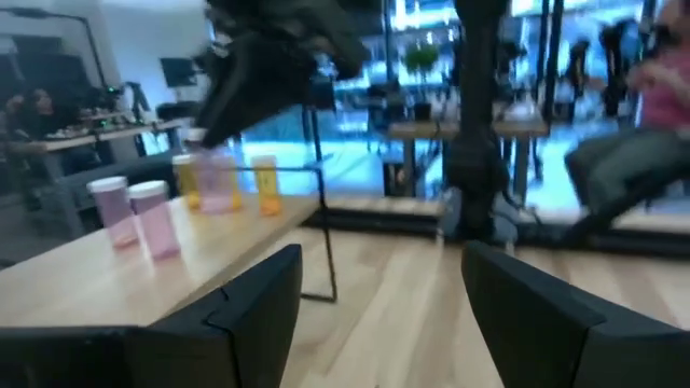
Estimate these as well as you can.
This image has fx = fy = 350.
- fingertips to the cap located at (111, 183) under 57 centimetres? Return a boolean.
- true
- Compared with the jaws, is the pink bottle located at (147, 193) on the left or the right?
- left
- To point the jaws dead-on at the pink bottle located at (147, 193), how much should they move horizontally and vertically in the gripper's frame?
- 16.8 centimetres to the left, 3.4 centimetres down
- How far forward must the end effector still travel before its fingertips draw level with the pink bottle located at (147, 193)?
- approximately 15.9 centimetres
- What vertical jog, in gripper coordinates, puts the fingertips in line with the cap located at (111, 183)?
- 3.6 centimetres down
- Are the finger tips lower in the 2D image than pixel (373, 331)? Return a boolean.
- false
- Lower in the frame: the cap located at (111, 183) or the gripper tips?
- the gripper tips
